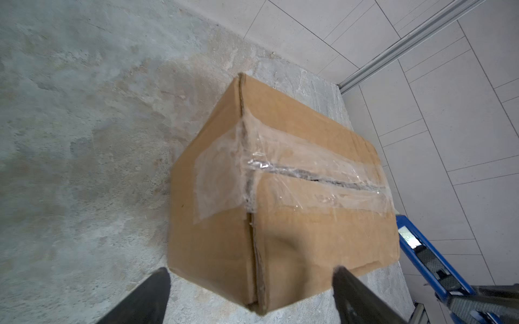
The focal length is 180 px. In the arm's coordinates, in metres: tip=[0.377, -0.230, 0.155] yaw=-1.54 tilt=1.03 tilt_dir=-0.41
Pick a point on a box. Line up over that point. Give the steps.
Box: pixel (282, 200)
Where the gripper would land: (249, 277)
Error right in the picture ≈ 0.012 m
Error up in the picture ≈ 0.037 m
Picture right, in the arm's axes = (cos(yaw), sin(yaw)) = (cos(-1.54), sin(-1.54)) = (0.031, -1.000)
Picture up, in the arm's axes = (-sin(yaw), cos(yaw)) = (1.000, 0.031)
Move = error right × picture right + error up × picture up = 0.012 × (0.031, -1.000) + 0.037 × (1.000, 0.031) = (0.037, -0.011) m
Goal = tip + move = (0.377, -0.230) + (0.037, -0.011) = (0.414, -0.241) m
Distance to move = √(0.037² + (-0.011)²) = 0.039 m
Lined up already (within 0.02 m)? 0.039 ≥ 0.02, so no
